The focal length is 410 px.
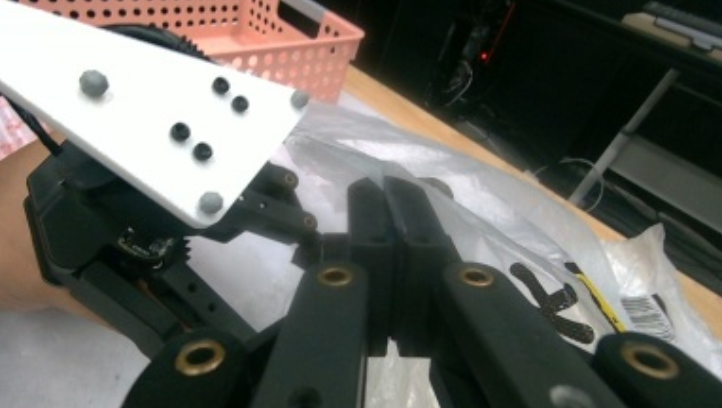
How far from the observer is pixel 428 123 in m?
0.510

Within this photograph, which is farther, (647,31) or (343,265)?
(647,31)

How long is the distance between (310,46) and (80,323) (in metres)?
0.274

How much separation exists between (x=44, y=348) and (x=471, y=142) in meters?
0.446

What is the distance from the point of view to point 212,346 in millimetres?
59

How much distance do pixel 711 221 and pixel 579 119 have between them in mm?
529

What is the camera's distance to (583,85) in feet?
4.977

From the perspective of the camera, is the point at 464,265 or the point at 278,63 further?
the point at 278,63

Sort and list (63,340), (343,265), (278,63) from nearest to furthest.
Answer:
(343,265) → (63,340) → (278,63)

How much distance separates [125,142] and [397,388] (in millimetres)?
192

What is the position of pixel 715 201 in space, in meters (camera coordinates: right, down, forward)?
(1.132, -0.009, 1.337)

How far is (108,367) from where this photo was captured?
0.199 meters

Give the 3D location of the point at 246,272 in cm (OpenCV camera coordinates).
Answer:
(-7.3, 4.4, 26.1)

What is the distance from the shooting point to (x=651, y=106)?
52.06 inches

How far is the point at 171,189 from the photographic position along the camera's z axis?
3.77 inches

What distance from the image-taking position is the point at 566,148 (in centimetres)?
160.9

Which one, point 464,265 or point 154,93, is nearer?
point 464,265

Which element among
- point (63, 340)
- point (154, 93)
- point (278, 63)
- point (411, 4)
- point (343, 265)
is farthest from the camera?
point (411, 4)

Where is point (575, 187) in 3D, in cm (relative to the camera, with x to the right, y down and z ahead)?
(81.7, -6.2, 158.6)

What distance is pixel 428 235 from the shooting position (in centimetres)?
8.4

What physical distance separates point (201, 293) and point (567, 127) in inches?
67.44

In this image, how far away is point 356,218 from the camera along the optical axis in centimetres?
9.3

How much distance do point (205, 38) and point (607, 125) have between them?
1.422 metres
